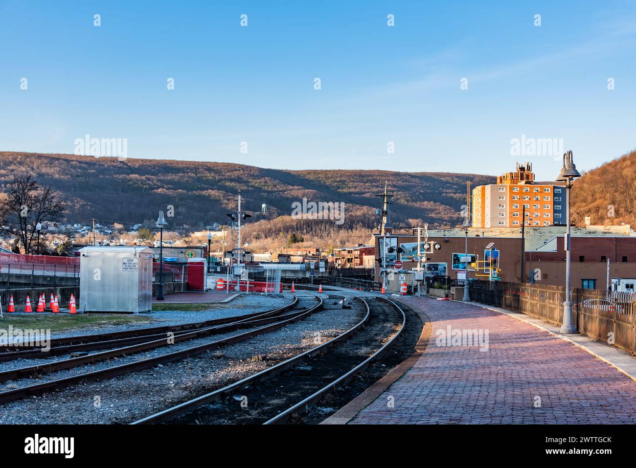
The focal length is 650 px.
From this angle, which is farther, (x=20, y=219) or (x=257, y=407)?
(x=20, y=219)

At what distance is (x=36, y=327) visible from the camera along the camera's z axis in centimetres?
2047

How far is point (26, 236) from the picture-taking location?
6462cm

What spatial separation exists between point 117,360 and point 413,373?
6.69 m

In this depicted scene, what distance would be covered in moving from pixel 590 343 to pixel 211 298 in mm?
27556

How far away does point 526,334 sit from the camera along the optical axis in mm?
20891

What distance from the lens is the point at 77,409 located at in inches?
382

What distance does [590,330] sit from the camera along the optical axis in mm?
19156

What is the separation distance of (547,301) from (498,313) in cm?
502

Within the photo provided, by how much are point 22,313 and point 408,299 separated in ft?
90.2

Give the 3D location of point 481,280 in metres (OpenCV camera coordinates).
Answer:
(10.74, 3.08, 42.34)

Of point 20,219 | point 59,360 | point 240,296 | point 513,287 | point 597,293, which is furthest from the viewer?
point 20,219

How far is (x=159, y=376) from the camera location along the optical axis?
12.9 m

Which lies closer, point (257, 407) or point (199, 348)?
point (257, 407)

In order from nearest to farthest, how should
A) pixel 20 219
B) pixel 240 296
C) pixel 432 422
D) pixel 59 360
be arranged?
pixel 432 422 < pixel 59 360 < pixel 240 296 < pixel 20 219

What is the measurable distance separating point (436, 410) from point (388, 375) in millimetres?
3697

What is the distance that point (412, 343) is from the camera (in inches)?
777

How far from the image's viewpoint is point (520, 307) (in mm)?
30578

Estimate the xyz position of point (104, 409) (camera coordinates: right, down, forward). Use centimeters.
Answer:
(-322, 265, 973)

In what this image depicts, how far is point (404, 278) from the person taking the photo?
188ft

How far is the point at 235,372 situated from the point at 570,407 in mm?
6845

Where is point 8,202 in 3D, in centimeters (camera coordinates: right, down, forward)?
(-3159, -325, 6588)

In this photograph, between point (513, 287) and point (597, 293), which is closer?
point (597, 293)
